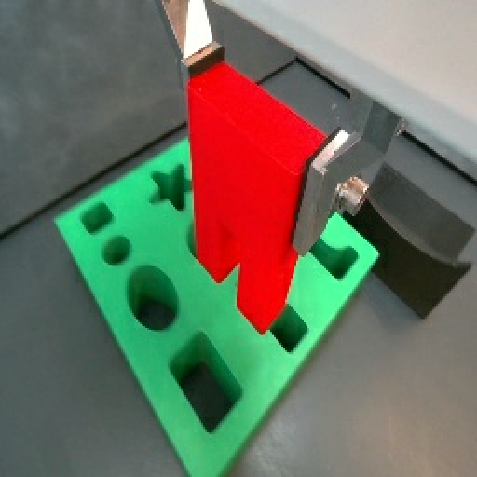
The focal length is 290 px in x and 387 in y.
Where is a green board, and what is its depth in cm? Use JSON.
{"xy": [209, 379], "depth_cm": 26.6}
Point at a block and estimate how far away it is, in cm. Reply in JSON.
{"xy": [250, 153], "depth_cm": 11.9}
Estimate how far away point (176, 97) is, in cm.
44.3
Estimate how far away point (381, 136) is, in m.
0.089
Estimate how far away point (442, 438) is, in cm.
25.7
